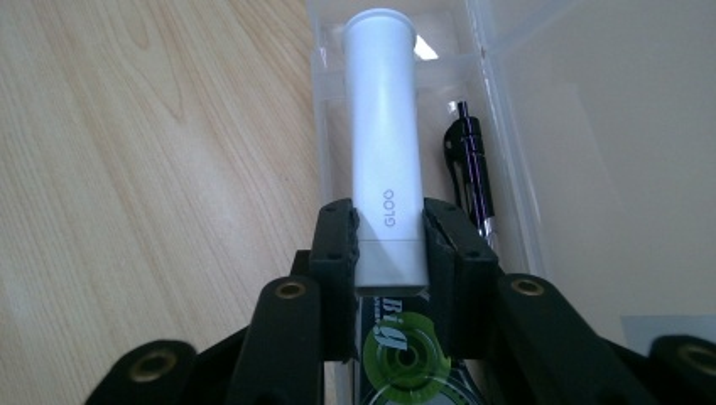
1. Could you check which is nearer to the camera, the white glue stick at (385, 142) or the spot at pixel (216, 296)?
white glue stick at (385, 142)
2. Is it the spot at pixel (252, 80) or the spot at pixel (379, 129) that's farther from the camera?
spot at pixel (252, 80)
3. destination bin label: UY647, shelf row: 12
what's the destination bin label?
it's UY647
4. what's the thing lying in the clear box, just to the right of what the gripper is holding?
it's a pen with a clip.
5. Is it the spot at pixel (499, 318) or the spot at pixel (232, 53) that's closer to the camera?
spot at pixel (499, 318)
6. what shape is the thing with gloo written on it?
a long cylinder
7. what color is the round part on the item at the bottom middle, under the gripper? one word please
green
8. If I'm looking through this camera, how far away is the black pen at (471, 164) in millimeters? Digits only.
153
